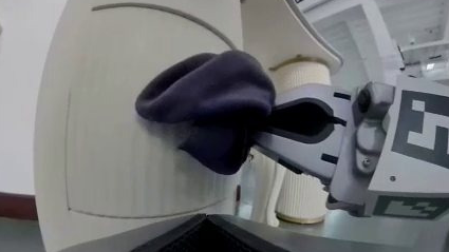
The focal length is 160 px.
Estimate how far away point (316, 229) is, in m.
0.52
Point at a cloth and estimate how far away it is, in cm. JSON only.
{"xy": [208, 105], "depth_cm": 12.8}
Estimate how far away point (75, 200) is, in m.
0.13
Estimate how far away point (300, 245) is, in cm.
6.2
